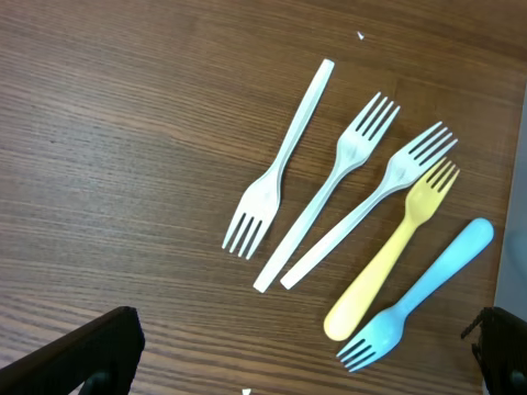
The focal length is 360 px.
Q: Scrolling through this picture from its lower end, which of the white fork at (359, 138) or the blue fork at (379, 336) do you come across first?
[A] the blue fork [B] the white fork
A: [A]
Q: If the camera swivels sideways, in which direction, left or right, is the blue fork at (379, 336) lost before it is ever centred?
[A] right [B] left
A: [B]
